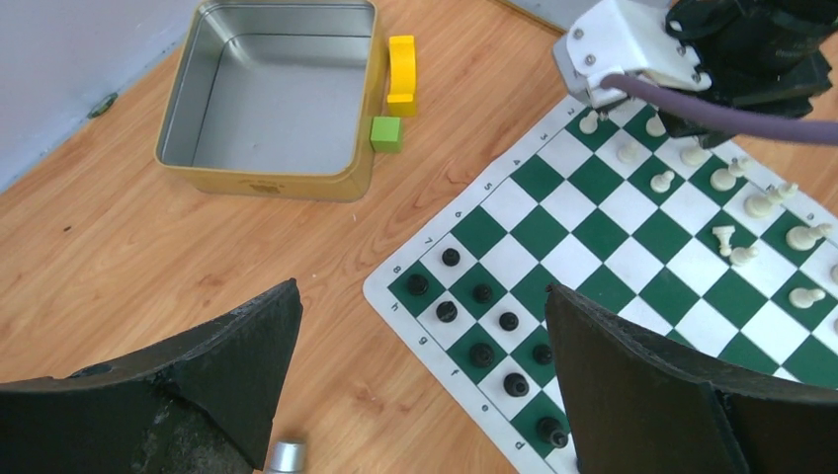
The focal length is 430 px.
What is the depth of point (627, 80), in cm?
23.0
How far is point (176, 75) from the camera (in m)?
0.397
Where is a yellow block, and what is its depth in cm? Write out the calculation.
Pixel: (402, 43)
Edge pixels: (401, 116), (404, 36)
Size in pixels = sqrt((404 - 401)**2 + (116 - 36)**2) = 80 px
Real size ~ 8.0 cm
Depth = focal length * real size / size in pixels = 430 * 8.0 / 80 = 43.0 cm
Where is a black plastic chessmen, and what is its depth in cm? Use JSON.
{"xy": [516, 385], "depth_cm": 33.8}
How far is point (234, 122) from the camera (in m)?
0.433
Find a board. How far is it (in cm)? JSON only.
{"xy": [559, 217], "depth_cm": 37.7}
